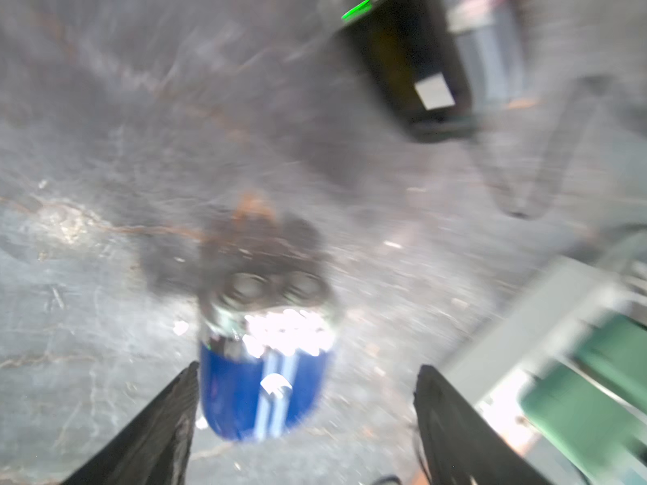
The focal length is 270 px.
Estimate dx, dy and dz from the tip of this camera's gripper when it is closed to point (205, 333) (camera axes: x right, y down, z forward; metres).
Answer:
(-0.038, -0.016, 0.004)

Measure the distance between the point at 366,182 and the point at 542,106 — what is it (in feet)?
0.344

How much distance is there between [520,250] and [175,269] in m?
0.206

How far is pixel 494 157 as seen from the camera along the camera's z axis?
147 millimetres

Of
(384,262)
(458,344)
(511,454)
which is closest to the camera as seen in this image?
(511,454)

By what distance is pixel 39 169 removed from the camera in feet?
0.251

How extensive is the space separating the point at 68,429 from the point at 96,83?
0.133 m

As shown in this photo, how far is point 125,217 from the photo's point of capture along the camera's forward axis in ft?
0.296

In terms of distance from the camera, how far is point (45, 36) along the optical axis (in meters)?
0.067

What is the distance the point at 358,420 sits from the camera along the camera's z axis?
192mm

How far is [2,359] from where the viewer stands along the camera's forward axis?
0.301 feet

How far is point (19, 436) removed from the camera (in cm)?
10.5

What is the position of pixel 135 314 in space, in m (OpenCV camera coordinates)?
(-0.076, 0.027, 0.104)

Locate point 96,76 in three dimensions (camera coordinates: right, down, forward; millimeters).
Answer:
(-67, -46, 74)

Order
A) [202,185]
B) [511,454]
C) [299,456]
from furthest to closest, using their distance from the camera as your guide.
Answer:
[299,456] > [202,185] > [511,454]

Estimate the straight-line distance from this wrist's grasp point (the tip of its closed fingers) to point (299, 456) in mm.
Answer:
121

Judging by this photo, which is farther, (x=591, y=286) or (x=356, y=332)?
(x=591, y=286)

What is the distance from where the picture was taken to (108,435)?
0.395 ft

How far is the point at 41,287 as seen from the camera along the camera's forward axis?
0.088m

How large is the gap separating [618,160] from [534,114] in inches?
3.83

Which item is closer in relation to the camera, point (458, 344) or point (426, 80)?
point (426, 80)

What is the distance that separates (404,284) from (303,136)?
9.7 centimetres

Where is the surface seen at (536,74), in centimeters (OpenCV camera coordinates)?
(10.3, -7.7, 13.7)

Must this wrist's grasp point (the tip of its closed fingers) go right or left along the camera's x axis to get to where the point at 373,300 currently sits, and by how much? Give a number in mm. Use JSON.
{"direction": "right", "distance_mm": 34}

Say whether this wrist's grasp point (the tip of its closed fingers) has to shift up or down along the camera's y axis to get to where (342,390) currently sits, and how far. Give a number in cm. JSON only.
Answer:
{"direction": "down", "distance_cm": 3.8}

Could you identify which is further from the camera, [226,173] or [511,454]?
[226,173]

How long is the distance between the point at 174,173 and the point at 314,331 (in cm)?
7.6
